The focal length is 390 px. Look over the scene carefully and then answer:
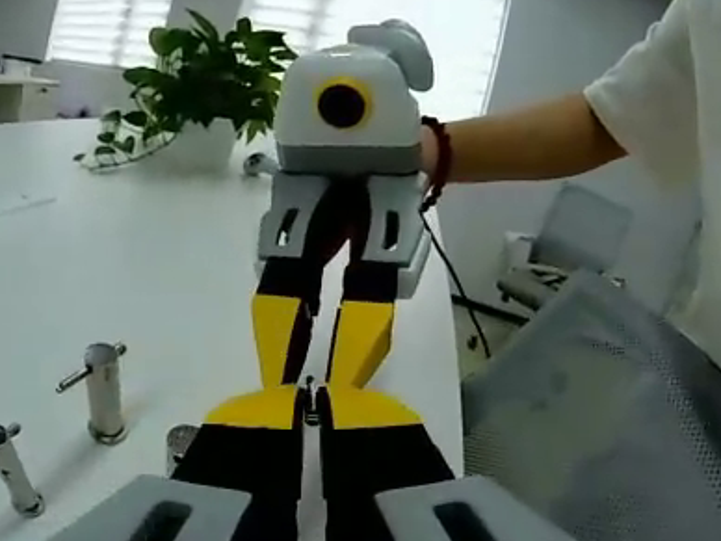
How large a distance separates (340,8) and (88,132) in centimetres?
196.5

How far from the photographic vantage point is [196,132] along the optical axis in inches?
29.52

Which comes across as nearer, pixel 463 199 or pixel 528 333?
pixel 528 333

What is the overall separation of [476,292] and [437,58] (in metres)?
1.499

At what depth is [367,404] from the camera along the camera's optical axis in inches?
4.00

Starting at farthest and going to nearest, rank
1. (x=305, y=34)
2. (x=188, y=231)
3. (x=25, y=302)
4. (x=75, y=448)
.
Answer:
(x=305, y=34), (x=188, y=231), (x=25, y=302), (x=75, y=448)

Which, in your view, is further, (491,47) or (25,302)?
(491,47)

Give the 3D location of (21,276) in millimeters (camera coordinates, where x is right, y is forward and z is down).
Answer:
(-316, 269, 19)

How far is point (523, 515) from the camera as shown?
0.178 ft

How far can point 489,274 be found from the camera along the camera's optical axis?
243.1cm

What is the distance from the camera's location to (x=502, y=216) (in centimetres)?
229.9

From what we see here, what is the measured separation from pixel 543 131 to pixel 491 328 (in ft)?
7.192

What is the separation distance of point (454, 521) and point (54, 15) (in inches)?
186.41

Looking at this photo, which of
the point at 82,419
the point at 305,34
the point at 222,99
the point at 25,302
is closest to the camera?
the point at 82,419

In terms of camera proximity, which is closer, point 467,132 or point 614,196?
point 467,132

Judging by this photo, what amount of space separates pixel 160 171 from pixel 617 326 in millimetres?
799

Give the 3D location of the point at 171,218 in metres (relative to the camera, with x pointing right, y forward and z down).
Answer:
(-0.270, 0.514, -0.070)

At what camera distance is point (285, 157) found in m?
0.197

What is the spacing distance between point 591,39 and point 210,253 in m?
2.564

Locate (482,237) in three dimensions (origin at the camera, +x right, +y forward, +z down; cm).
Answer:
(76.4, 237.0, -19.1)

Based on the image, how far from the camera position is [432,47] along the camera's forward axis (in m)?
2.128

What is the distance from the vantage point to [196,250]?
455 millimetres

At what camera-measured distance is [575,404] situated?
0.265m
